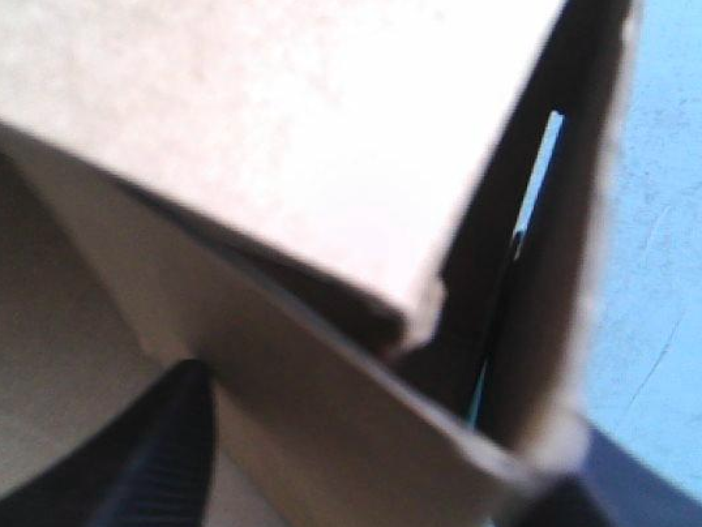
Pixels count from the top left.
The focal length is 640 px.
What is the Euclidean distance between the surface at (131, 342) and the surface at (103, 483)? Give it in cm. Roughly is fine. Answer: Just about 19 centimetres.
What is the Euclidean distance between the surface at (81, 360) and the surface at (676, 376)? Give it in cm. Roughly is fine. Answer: Just about 23 centimetres.
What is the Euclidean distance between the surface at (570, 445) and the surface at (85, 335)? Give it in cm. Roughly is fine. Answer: Just about 22 centimetres.
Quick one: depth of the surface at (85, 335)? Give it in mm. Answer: The depth is 263 millimetres.
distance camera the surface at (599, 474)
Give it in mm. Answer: The camera is 84 millimetres from the surface at (599, 474).
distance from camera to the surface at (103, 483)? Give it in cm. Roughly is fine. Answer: It's 8 centimetres away.
